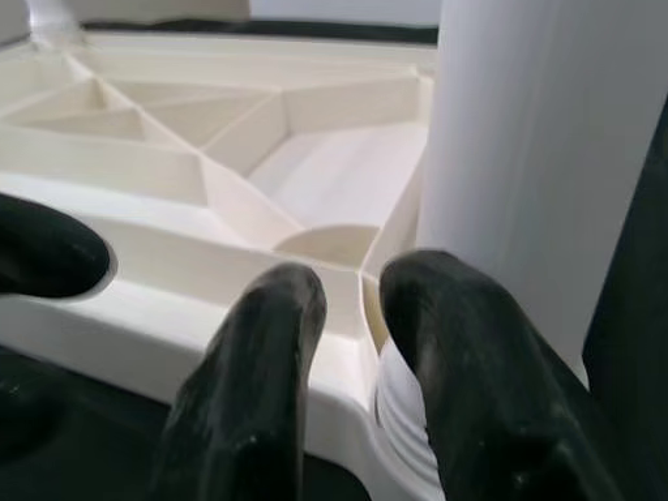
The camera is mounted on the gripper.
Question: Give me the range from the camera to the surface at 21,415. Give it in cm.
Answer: 11.2 centimeters.

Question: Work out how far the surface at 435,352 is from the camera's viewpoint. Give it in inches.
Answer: 2.9 inches.

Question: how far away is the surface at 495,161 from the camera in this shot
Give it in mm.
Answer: 85 millimeters.

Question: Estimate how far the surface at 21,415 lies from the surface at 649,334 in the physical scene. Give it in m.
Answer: 0.234 meters.

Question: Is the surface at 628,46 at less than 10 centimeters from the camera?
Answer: Yep.

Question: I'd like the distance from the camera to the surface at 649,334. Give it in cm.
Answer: 23.2 centimeters.

